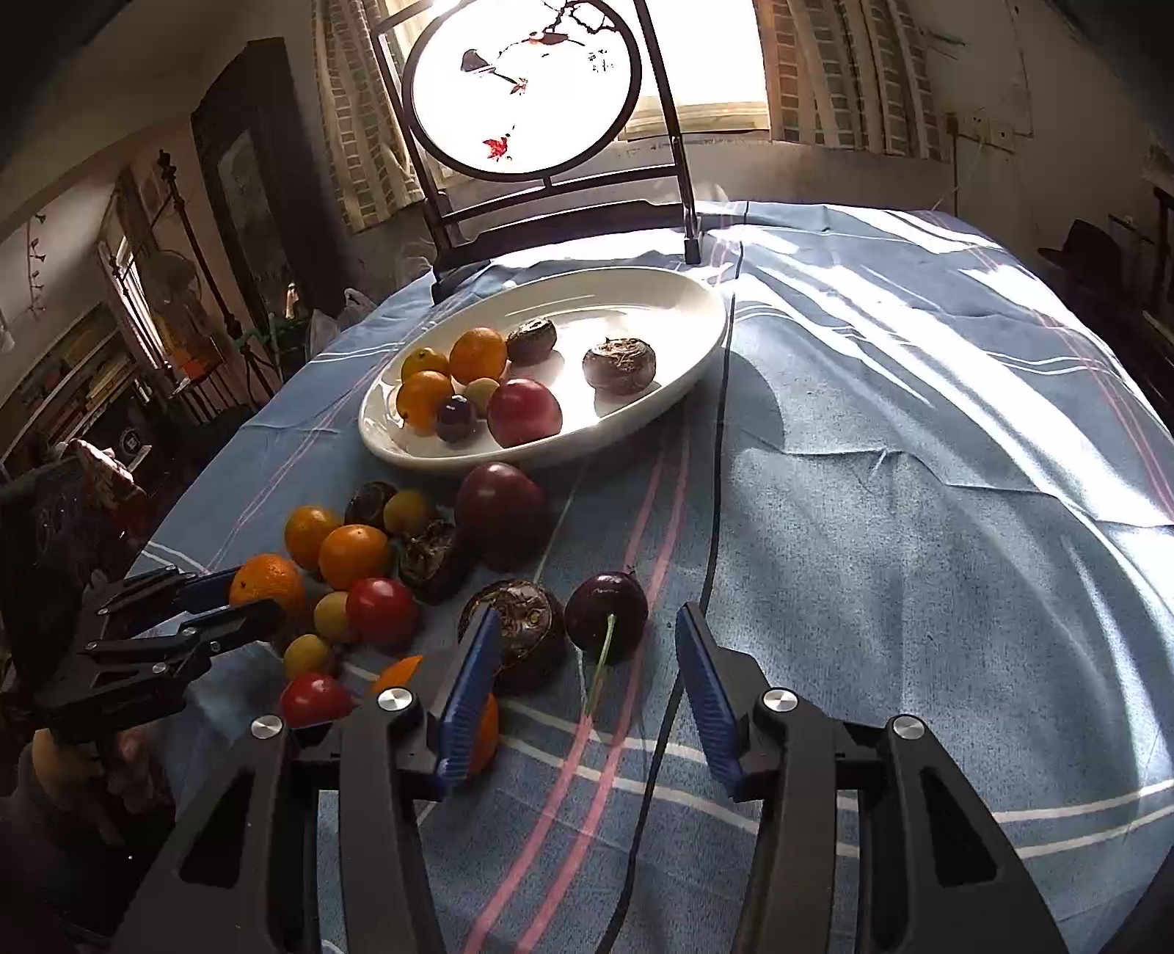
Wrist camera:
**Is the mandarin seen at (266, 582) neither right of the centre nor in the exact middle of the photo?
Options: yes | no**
yes

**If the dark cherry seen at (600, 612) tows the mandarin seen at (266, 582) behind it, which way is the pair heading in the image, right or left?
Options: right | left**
right

